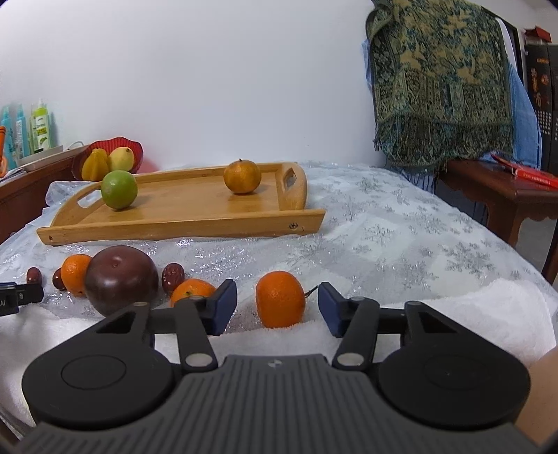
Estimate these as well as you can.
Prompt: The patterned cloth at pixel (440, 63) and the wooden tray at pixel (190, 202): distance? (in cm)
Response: ~82.3cm

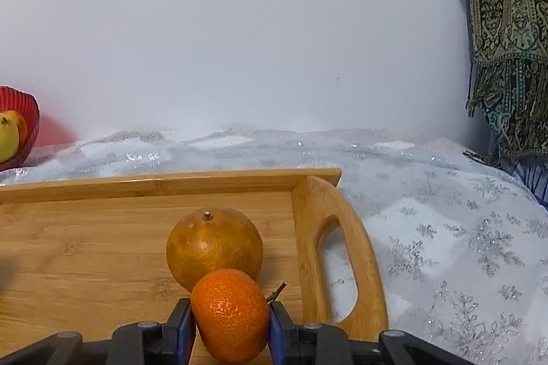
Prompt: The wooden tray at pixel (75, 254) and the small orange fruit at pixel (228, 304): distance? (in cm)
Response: ~18.1cm

